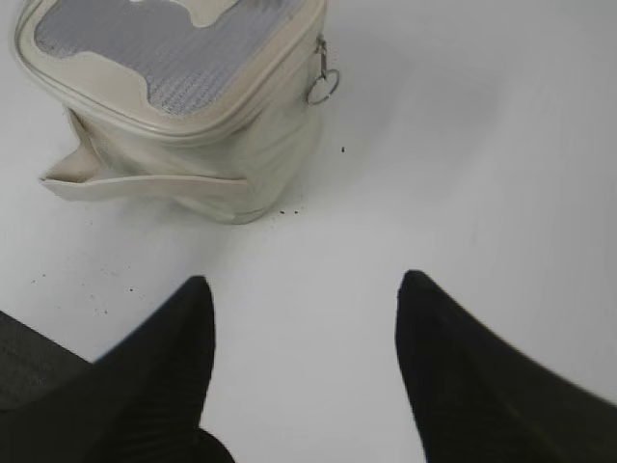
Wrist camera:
- TCP to the bag at (191, 96), side/vertical/depth components?
- Left by 0.060 meters, up by 0.024 meters and forward by 0.165 meters
